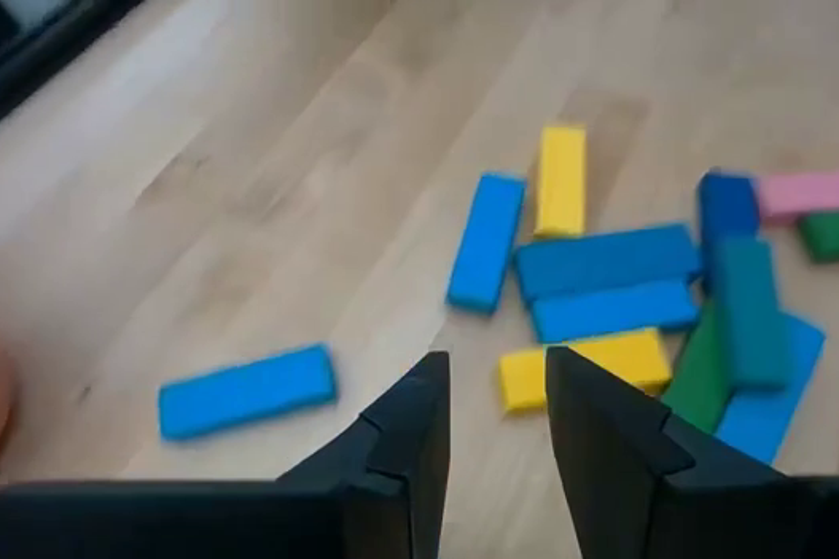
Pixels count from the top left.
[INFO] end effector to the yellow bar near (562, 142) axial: 20 centimetres.
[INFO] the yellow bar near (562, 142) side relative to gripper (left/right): Right.
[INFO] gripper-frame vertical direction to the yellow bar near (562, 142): Up.
